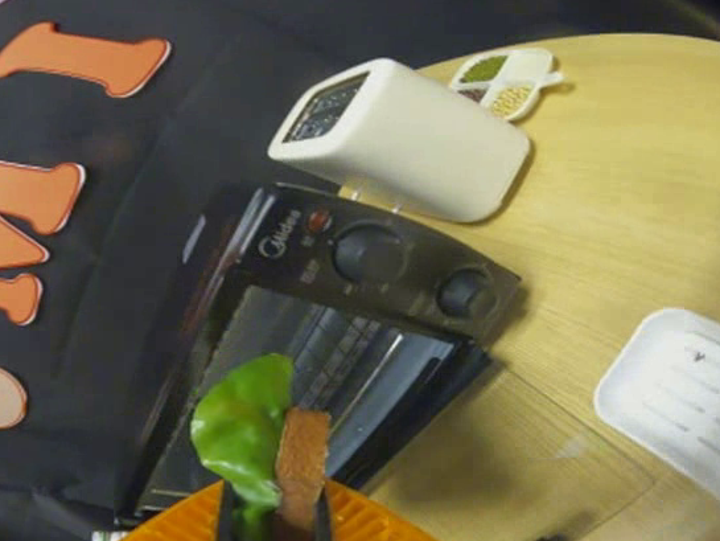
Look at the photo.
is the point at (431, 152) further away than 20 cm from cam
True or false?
True
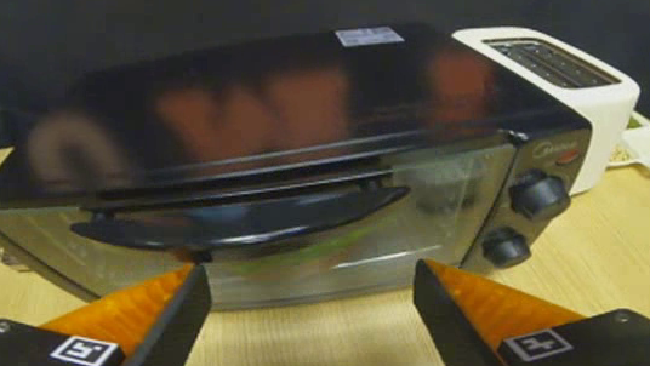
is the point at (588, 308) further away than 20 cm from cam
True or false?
True
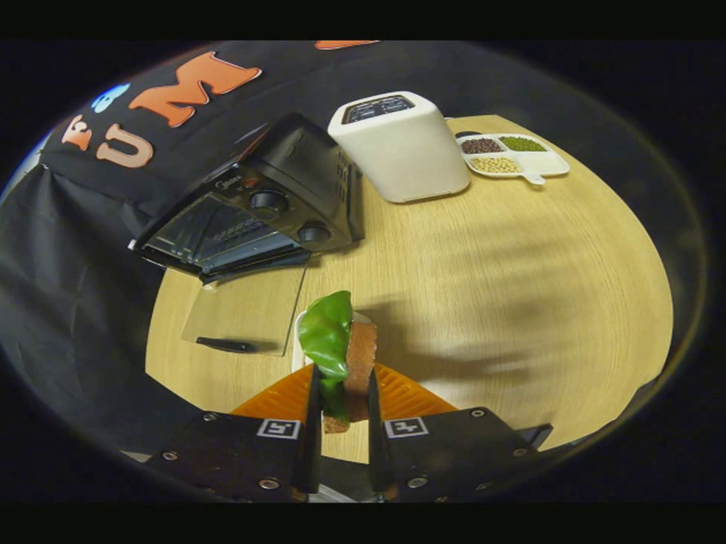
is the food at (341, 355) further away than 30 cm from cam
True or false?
False
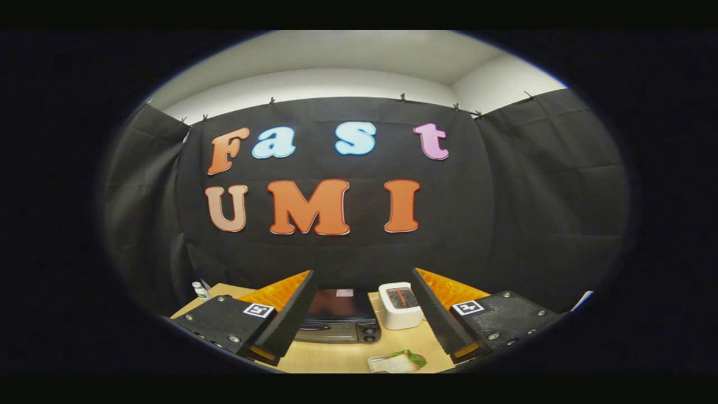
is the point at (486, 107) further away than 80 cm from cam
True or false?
True
